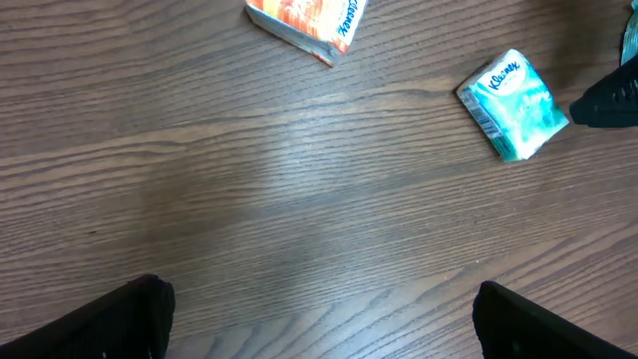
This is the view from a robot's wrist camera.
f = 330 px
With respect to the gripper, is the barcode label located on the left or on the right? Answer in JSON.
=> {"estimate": "right"}
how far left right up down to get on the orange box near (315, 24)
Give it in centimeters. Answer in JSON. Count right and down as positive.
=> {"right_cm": -0.3, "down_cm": -7.1}
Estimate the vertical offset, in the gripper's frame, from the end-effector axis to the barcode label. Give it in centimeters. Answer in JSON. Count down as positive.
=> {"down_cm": -0.3}
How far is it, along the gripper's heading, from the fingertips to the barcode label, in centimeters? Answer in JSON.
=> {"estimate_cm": 18.1}
